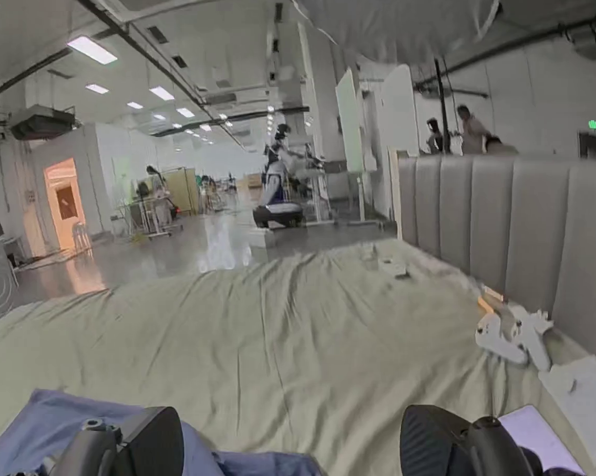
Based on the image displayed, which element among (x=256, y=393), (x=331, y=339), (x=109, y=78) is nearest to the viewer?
(x=256, y=393)

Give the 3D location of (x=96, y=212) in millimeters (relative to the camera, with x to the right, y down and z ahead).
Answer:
(-4907, -783, 6247)

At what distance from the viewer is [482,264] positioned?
721mm

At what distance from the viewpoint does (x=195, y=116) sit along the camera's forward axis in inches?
293.60

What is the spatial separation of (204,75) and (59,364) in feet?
28.290

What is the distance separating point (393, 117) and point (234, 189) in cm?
518.9

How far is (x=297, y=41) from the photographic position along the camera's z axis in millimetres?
6369

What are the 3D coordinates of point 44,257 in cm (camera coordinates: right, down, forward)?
(-602.2, 24.3, 543.1)

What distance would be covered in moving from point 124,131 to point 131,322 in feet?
27.408

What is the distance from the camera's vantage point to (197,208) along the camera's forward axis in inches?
288.18

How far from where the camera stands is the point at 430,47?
3.359 feet

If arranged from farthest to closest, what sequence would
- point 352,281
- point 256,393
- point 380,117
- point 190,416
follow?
1. point 380,117
2. point 352,281
3. point 256,393
4. point 190,416

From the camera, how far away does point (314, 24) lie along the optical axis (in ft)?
3.747

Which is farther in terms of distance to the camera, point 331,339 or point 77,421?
point 331,339

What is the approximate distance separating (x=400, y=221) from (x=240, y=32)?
25.421ft

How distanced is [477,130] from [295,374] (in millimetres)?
4449

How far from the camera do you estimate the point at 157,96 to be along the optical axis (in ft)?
22.738

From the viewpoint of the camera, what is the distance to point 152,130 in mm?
7286

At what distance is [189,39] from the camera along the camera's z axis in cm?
653.8

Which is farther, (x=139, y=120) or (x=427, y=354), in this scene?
(x=139, y=120)

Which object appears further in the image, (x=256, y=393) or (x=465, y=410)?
(x=256, y=393)

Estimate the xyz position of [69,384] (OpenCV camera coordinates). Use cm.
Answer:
(-51.3, 30.7, 47.8)

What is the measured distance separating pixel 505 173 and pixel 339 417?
64.9cm
